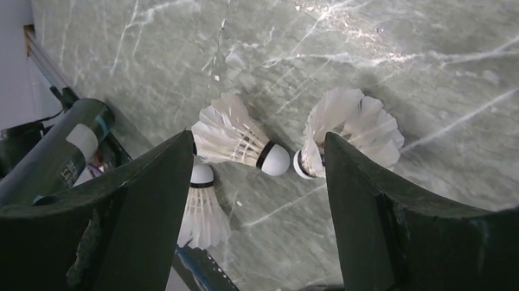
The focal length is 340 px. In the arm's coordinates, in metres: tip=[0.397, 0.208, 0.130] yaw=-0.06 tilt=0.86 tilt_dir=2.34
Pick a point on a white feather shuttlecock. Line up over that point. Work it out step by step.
White feather shuttlecock: pixel (206, 224)
Spot straight below the gripper: (371, 83)
Offset right in the image ≈ -0.155 m
Offset up in the image ≈ -0.181 m
Image right, in the arm's axes = (cos(yaw), sin(yaw)) = (cos(-0.06), sin(-0.06)) = (0.998, -0.060)
Image up, in the arm's axes = (-sin(yaw), cos(yaw)) = (0.060, 0.998)
Move = offset right × image right + offset up × image up = -0.155 × (0.998, -0.060) + (-0.181) × (0.060, 0.998) = (-0.166, -0.171) m
Goal = tip + move = (0.397, 0.208) + (-0.166, -0.171) = (0.231, 0.037) m
Distance to move = √((-0.166)² + (-0.171)²) = 0.238 m
Lined up already (within 0.02 m)? 0.238 ≥ 0.02, so no
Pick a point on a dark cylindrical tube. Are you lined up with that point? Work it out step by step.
Dark cylindrical tube: pixel (50, 168)
Spot straight below the gripper: (371, 83)
Offset right in the image ≈ -0.312 m
Offset up in the image ≈ -0.132 m
Image right, in the arm's axes = (cos(yaw), sin(yaw)) = (cos(-0.06), sin(-0.06)) = (0.998, -0.060)
Image up, in the arm's axes = (-sin(yaw), cos(yaw)) = (0.060, 0.998)
Move = offset right × image right + offset up × image up = -0.312 × (0.998, -0.060) + (-0.132) × (0.060, 0.998) = (-0.319, -0.113) m
Goal = tip + move = (0.397, 0.208) + (-0.319, -0.113) = (0.078, 0.095) m
Distance to move = √((-0.319)² + (-0.113)²) = 0.338 m
Lined up (within 0.02 m)? 0.338 ≥ 0.02, so no
